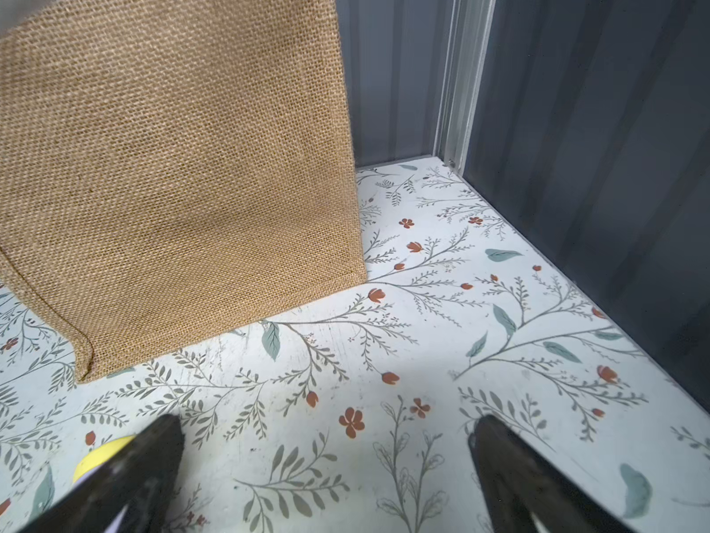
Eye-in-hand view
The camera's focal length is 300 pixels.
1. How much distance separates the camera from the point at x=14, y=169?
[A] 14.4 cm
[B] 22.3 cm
[A] 14.4 cm
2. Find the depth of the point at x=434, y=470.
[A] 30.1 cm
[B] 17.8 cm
[B] 17.8 cm
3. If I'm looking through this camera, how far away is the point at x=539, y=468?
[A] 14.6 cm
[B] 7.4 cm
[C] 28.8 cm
[B] 7.4 cm
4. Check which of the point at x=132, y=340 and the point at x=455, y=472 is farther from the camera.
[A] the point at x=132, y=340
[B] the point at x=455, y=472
[A] the point at x=132, y=340
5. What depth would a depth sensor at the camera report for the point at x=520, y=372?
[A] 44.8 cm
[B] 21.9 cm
[B] 21.9 cm
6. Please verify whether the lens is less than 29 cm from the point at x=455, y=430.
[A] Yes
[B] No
[A] Yes
